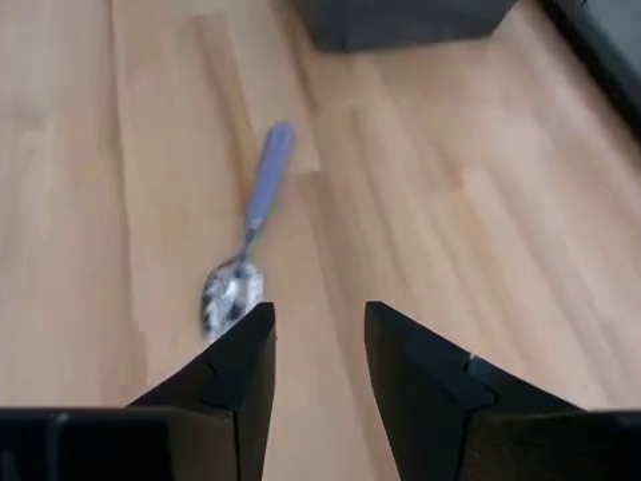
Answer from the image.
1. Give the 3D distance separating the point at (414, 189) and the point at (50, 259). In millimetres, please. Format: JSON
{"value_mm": 241}
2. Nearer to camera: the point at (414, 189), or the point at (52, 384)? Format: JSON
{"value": "point at (52, 384)"}
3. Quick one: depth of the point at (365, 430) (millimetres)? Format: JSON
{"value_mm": 231}
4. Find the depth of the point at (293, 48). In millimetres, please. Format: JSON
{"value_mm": 359}
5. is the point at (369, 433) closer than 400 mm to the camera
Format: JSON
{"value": true}
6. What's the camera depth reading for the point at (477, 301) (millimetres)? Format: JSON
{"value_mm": 276}
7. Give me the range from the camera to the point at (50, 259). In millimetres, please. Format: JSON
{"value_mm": 247}
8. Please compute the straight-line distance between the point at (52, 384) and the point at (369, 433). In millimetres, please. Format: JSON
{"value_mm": 170}
